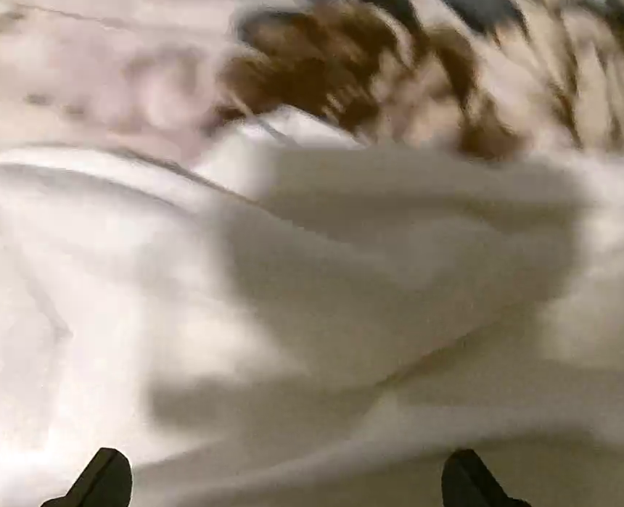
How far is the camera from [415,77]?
6.91 inches

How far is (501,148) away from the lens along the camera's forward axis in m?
0.172

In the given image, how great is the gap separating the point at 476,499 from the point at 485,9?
0.201 metres

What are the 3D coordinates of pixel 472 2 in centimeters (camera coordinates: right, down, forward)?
(7.6, -12.2, 17.9)

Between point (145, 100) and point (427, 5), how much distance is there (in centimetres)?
13.3

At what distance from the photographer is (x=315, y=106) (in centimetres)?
17.6

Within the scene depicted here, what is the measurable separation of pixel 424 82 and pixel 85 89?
0.149 meters

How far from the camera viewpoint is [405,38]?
7.01 inches

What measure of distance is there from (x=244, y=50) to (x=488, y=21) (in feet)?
0.367

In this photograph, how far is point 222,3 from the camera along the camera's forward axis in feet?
0.602

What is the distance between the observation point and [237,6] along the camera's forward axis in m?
0.183

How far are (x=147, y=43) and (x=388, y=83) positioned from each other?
4.27 inches

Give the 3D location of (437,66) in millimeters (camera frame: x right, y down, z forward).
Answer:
(54, -82, 176)

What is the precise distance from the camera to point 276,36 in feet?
0.590

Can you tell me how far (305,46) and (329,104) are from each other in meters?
0.031

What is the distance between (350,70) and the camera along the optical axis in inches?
6.96

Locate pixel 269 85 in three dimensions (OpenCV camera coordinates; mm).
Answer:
(-16, -70, 177)

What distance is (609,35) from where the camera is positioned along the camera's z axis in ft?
0.576
